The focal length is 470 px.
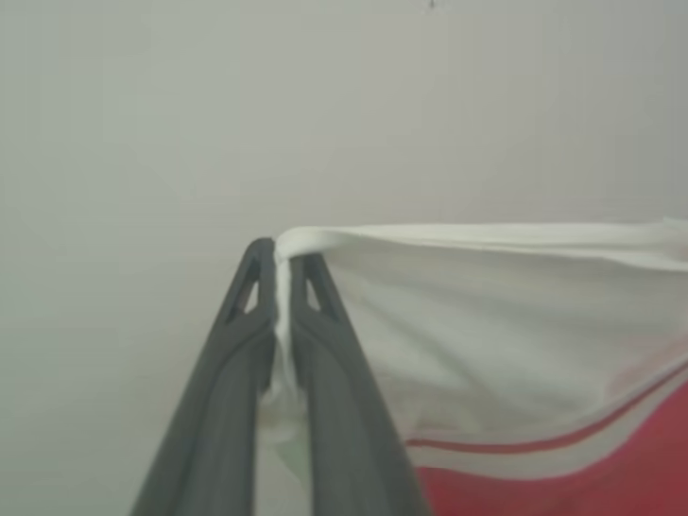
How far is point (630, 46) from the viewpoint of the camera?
1.687 ft

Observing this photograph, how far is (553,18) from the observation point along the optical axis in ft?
1.60

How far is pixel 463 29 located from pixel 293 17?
180 millimetres

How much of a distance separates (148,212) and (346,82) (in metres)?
0.23

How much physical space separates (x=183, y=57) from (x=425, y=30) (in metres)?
0.24

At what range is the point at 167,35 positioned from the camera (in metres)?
0.38

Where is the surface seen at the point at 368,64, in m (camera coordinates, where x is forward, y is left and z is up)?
(0.444, -0.024, 0.192)

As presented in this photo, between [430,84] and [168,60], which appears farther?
[430,84]

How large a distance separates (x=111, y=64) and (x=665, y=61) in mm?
591

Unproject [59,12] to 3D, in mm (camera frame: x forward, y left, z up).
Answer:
(347, 239, 206)

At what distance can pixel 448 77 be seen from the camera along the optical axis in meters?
0.48

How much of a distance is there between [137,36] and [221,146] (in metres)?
0.12

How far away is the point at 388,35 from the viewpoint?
44.3cm

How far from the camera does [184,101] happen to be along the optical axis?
0.40m

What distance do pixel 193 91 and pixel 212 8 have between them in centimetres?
7.5

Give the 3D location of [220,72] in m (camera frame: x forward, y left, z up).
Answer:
(0.400, 0.112, 0.170)

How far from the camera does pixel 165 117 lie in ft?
1.30

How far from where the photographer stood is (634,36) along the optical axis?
1.676 feet

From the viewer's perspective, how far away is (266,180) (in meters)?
0.44
